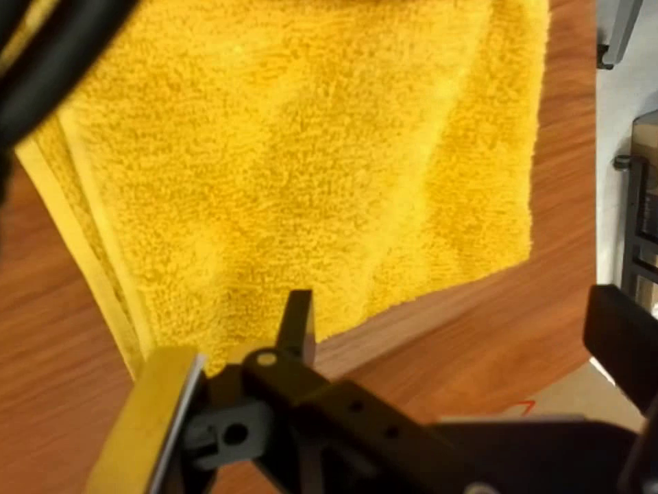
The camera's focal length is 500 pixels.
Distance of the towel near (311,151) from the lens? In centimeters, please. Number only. 18.3
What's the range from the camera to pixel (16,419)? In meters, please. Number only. 0.189
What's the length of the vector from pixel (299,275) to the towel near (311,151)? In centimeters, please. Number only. 4.8
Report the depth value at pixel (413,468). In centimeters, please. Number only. 7.3
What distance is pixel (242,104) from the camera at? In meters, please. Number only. 0.171
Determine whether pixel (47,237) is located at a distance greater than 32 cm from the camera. no
